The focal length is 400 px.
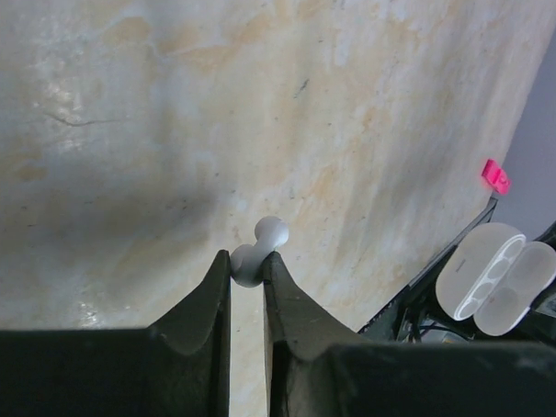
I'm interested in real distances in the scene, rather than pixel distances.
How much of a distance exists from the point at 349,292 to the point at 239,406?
124 mm

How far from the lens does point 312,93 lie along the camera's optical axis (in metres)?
0.181

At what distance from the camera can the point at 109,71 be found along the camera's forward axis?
0.341 ft

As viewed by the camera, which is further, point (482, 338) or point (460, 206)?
point (460, 206)

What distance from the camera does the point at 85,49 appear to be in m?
0.097

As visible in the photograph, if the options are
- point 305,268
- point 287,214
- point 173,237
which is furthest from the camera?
point 305,268

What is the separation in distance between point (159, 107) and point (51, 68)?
3.4 cm

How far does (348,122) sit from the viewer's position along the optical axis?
21.8 cm

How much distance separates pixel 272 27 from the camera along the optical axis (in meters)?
0.146

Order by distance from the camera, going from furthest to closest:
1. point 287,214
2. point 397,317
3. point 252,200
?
1. point 397,317
2. point 287,214
3. point 252,200

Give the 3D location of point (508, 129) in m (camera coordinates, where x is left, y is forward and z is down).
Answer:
(-0.333, 0.598, -0.114)

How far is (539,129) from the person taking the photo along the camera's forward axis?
2.174 ft

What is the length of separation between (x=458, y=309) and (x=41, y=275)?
235 mm

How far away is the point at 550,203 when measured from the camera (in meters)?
0.691

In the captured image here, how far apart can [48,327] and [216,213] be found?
0.072 m

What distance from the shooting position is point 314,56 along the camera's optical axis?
17.3cm

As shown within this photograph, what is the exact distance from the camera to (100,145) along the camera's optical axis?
0.359 ft

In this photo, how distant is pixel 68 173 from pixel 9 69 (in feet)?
0.097

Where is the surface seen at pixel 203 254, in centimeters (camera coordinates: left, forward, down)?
(3.1, 16.2, 1.9)

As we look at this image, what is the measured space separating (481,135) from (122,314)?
0.457 m

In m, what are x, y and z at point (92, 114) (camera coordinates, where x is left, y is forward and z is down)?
(0.051, 0.104, -0.026)
